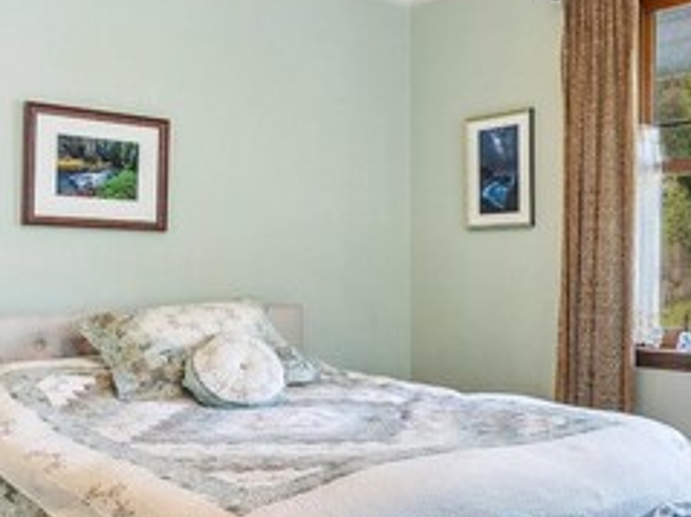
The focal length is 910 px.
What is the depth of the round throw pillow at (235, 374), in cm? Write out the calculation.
Edge pixels: (183, 370), (286, 370)
Real size ≈ 33.5 cm
Size in the image = 286 - 183 = 103 px
Distance from the camera = focal length · real size / size in the image = 910 · 33.5 / 103 = 296.0 cm
